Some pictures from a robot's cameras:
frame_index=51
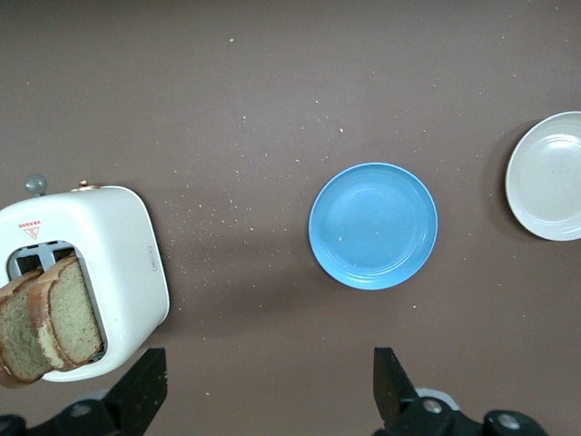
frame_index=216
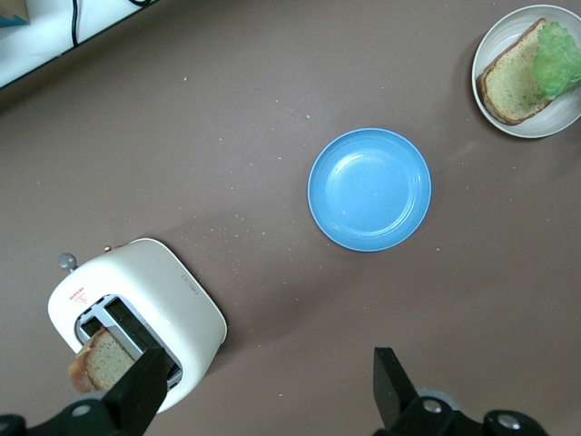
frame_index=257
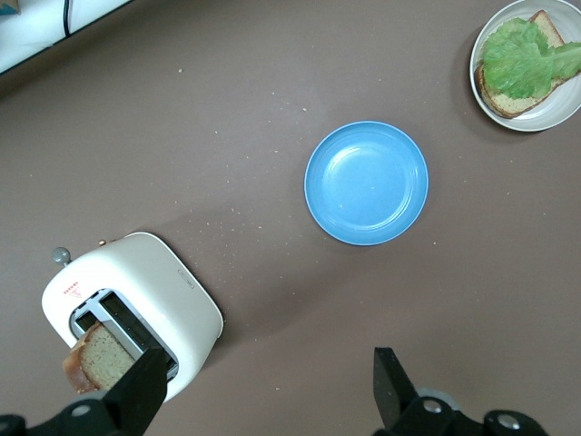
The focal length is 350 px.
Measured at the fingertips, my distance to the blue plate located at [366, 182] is 45.0 centimetres.
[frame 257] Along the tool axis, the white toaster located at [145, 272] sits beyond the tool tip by 31.3 centimetres.
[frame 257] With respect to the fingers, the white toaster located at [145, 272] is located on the left.
